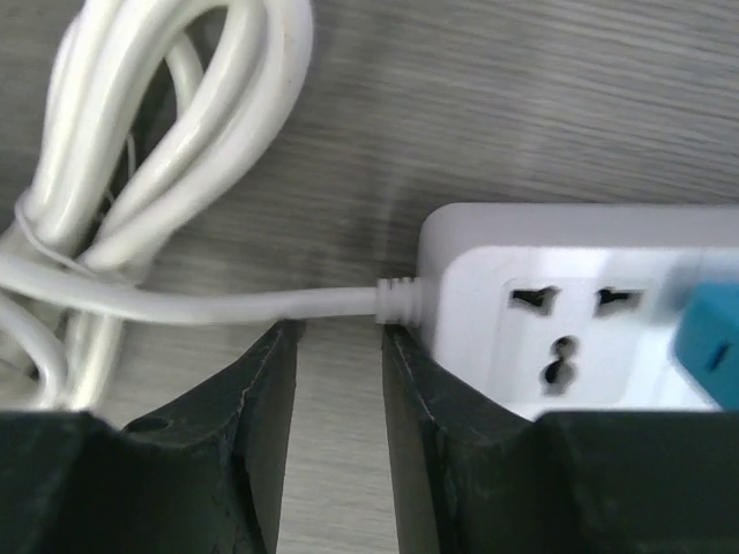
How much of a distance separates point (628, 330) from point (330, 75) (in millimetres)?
96

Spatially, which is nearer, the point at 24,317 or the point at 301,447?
the point at 24,317

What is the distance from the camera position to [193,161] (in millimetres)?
122

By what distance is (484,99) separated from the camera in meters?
0.125

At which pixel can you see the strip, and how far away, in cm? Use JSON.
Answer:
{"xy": [574, 300], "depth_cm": 12.0}

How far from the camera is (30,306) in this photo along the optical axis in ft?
0.432

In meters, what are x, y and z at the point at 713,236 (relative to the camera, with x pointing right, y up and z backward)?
(0.081, 0.010, -0.121)

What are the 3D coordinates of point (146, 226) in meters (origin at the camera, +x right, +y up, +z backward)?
(-0.057, 0.013, -0.124)

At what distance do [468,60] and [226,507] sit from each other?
0.356 ft

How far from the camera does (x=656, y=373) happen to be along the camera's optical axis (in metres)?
0.130

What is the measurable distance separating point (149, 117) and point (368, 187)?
0.060 meters

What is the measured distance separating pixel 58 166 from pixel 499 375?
122 millimetres

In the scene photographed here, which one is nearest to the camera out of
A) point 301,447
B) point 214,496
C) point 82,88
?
point 214,496

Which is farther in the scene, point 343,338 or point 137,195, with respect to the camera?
point 343,338

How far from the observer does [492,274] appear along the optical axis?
11.6 cm

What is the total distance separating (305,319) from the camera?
15.1cm

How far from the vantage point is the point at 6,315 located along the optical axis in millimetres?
126

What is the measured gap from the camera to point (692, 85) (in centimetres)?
12.4
